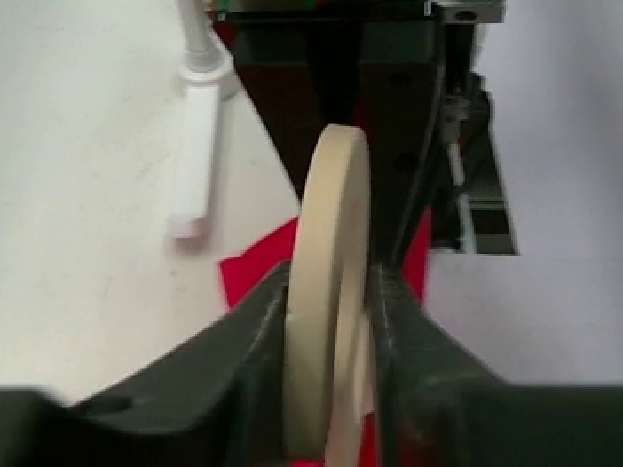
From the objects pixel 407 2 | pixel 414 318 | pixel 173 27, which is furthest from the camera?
pixel 173 27

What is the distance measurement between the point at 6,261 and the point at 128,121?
0.537 ft

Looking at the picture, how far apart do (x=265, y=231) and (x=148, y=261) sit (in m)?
0.095

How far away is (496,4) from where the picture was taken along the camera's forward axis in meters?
0.178

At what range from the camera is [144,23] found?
712mm

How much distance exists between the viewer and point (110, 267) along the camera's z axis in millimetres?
557

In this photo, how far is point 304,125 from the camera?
0.201m

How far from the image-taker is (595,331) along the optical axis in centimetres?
53.6

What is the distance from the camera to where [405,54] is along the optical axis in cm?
17.3

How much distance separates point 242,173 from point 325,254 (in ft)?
1.612

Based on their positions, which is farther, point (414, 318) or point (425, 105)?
point (425, 105)

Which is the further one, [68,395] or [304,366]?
[304,366]

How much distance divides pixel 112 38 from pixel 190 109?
5.76 inches

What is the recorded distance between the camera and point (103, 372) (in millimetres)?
90

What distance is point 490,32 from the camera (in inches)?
28.22

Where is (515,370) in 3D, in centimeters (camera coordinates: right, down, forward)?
(2.6, 1.7, 8.7)

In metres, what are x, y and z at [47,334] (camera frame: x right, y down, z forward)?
(-0.192, 0.073, 0.526)

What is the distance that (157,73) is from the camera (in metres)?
0.673

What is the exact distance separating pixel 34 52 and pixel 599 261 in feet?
1.834

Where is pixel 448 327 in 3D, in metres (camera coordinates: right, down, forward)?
(0.021, 0.014, 0.104)

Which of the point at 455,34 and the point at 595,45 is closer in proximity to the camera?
the point at 455,34

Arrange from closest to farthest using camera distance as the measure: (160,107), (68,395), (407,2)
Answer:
1. (68,395)
2. (407,2)
3. (160,107)

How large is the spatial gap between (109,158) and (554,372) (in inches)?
16.06
